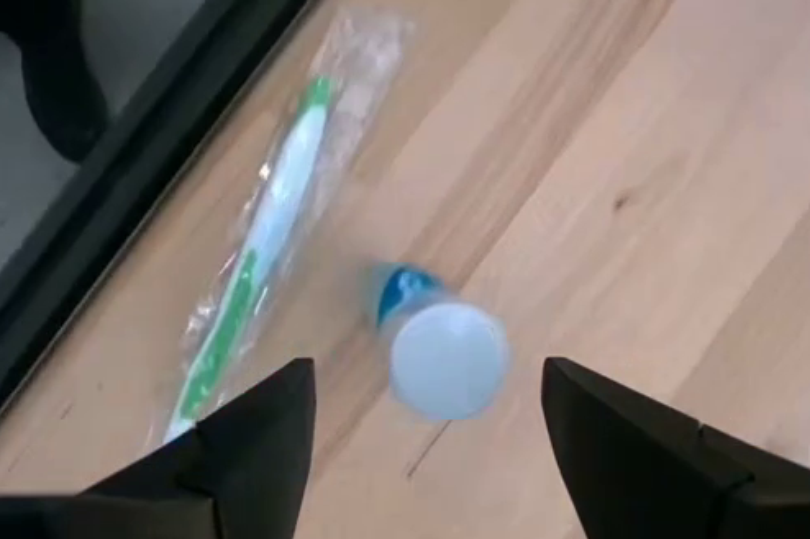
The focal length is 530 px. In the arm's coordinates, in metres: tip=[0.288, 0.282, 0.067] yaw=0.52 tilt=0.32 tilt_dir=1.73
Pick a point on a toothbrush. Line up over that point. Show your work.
Toothbrush: at (284, 190)
Where the gripper would land: (390, 332)
Error right in the image ≈ -0.036 m
Error up in the image ≈ 0.047 m
Image right, in the arm's axes = (cos(yaw), sin(yaw)) = (cos(0.52), sin(0.52)) = (0.868, 0.497)
Image up, in the arm's axes = (-sin(yaw), cos(yaw)) = (-0.497, 0.868)
Move = error right · image right + error up · image up = -0.036 · (0.868, 0.497) + 0.047 · (-0.497, 0.868) = (-0.055, 0.023) m
New position = tip + move = (0.288, 0.282) + (-0.055, 0.023) = (0.233, 0.305) m
Length of the move = √((-0.055)² + 0.023²) = 0.060 m
Lined up before the move (within 0.02 m)? 0.060 ≥ 0.02, so no
